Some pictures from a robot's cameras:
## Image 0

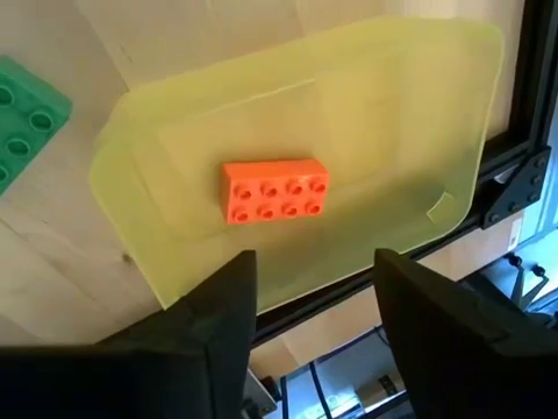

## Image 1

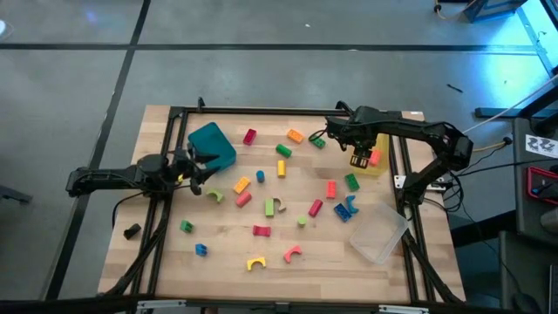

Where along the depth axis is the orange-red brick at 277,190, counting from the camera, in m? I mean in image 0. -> 0.223
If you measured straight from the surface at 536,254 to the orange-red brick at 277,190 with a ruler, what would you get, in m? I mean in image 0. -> 2.727
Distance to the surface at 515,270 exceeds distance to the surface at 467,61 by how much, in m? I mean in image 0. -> 2.233
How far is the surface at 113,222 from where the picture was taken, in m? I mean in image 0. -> 0.149
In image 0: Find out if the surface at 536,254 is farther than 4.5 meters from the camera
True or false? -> False.
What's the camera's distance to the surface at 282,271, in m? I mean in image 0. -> 0.248
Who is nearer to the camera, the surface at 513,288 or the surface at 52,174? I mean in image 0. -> surface at 52,174
